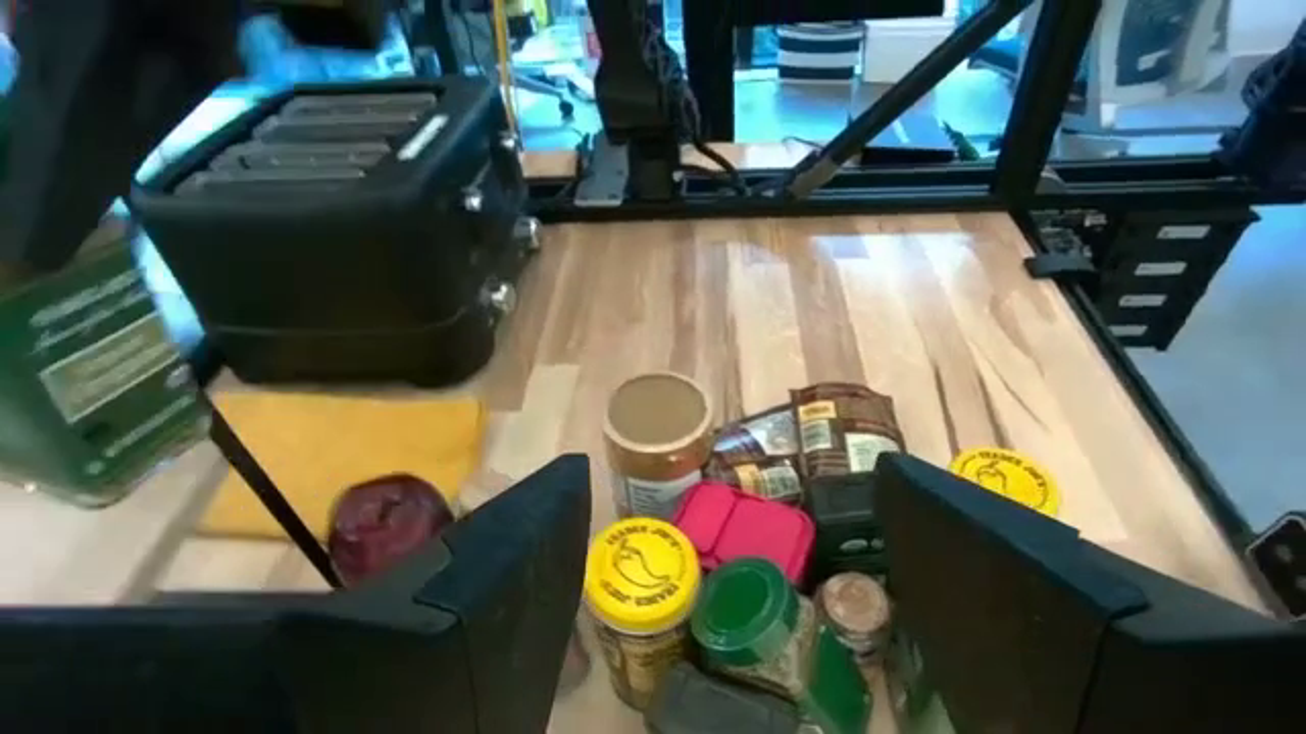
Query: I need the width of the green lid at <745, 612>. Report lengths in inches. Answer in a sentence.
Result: The real width of the green lid at <745, 612> is roughly 1.7 inches.
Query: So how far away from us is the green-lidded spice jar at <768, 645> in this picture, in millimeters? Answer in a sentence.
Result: From the viewpoint of this photo, the green-lidded spice jar at <768, 645> is 254 millimeters away.
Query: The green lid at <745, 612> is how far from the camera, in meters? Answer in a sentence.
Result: Looking through the camera, the green lid at <745, 612> is about 0.263 meters away.
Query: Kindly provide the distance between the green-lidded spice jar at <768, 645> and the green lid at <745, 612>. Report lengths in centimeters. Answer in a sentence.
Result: Between the green-lidded spice jar at <768, 645> and the green lid at <745, 612>, the distance is 1.5 centimeters.
